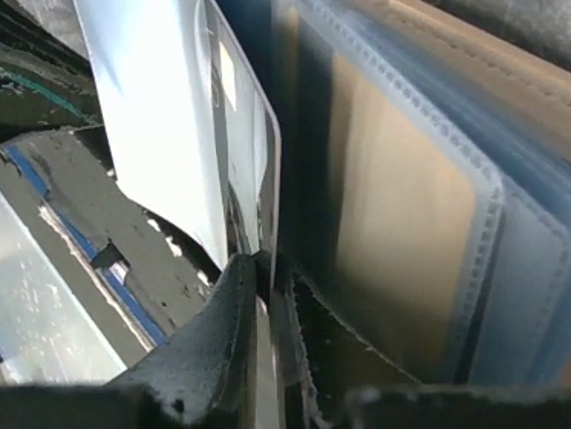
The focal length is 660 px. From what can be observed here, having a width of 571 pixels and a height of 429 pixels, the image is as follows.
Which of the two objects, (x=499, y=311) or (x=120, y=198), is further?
(x=120, y=198)

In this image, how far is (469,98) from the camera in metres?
0.097

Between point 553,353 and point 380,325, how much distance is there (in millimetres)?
41

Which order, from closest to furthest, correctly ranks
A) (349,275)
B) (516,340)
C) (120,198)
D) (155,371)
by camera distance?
(155,371)
(516,340)
(349,275)
(120,198)

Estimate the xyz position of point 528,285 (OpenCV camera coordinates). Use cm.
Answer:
(3.6, 1.0, 9.8)

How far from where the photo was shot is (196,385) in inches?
3.01

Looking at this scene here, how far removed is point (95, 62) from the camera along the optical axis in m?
0.170

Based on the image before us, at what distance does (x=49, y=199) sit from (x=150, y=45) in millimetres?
178

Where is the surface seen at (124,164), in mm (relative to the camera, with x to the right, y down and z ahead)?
(-47, -15, 192)

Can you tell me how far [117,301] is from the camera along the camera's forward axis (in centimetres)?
27.8

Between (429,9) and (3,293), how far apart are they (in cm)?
52.2

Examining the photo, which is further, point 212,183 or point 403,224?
point 212,183

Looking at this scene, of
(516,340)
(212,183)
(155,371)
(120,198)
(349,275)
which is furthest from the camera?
(120,198)

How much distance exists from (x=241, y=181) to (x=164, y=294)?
0.109m

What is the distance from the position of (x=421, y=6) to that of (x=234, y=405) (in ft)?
0.208

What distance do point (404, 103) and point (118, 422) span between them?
82 millimetres

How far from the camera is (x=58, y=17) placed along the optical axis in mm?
218

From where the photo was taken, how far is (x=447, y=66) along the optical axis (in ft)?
0.326

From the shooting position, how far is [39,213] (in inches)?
12.96

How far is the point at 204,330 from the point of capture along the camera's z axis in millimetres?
97

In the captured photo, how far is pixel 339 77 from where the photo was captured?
115 millimetres

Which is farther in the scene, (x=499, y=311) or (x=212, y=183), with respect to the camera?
(x=212, y=183)

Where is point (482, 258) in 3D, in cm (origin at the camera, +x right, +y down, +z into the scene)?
(3.1, 0.7, 10.4)
